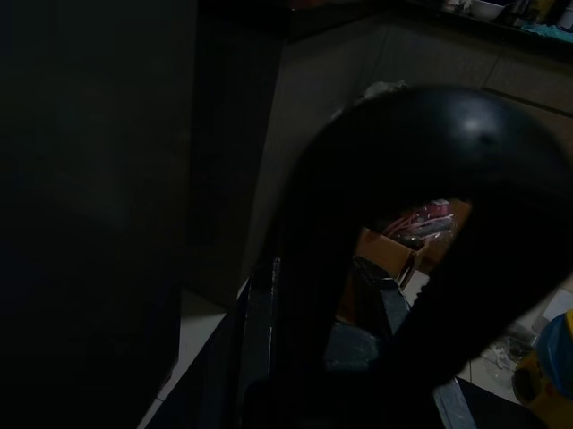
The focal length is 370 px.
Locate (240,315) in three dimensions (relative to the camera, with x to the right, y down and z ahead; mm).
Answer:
(-11, 23, 82)

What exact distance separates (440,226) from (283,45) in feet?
2.076

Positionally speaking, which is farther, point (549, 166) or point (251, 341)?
point (251, 341)

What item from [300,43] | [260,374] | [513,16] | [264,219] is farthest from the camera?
[513,16]

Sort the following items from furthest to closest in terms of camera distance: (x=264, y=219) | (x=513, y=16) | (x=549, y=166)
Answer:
1. (x=513, y=16)
2. (x=264, y=219)
3. (x=549, y=166)

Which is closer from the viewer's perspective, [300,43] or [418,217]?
[300,43]

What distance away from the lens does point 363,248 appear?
92.5 centimetres

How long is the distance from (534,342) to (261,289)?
128.7cm

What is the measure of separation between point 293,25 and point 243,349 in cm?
60.6

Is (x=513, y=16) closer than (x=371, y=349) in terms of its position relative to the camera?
No

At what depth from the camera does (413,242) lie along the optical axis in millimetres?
957

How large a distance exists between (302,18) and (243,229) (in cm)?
44.2

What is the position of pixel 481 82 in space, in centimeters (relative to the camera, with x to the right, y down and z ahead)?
(75.7, -51.3, 143.1)

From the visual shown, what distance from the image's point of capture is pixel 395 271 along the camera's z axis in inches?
35.65

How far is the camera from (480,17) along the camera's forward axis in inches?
55.56

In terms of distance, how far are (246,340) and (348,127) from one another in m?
0.046

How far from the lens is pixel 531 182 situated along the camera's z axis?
0.045 m

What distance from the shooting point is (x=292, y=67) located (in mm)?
678

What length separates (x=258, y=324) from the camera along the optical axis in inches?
3.03

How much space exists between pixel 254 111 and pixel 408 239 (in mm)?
543

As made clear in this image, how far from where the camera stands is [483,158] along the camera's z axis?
45mm

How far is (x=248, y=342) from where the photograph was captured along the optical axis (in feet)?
0.240

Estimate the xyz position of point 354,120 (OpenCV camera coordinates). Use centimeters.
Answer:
(1.0, -1.3, 5.3)
